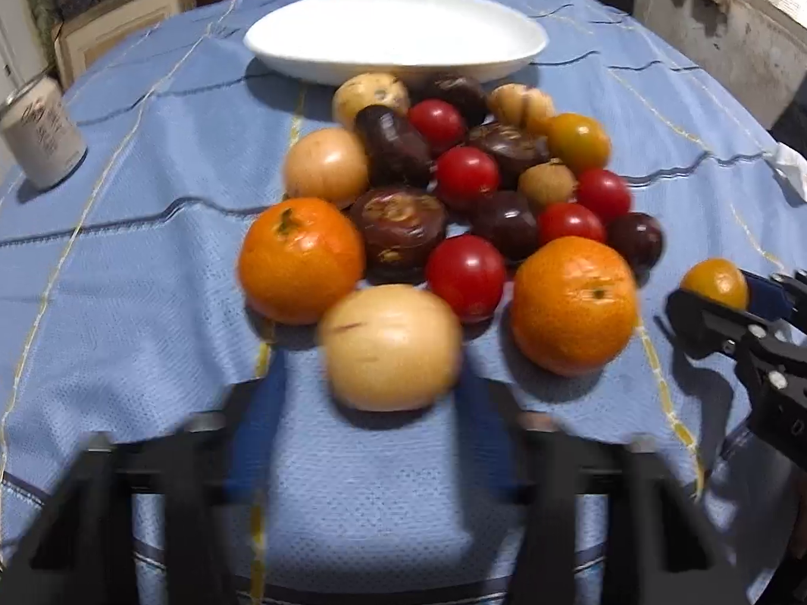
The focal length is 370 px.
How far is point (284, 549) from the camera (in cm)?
8.7
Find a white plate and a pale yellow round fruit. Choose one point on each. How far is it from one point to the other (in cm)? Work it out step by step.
White plate: at (415, 34), depth ≈ 29.8 cm
Pale yellow round fruit: at (389, 341), depth ≈ 9.9 cm
Difference across the image ≈ 24.1 cm
Depth difference = 29.8 - 9.9 = 19.9 cm
Straight-line distance = sqrt(difference across the image^2 + depth difference^2) = sqrt(24.1^2 + 19.9^2) = 31.3 cm
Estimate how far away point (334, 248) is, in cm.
11.8
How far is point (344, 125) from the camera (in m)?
0.182
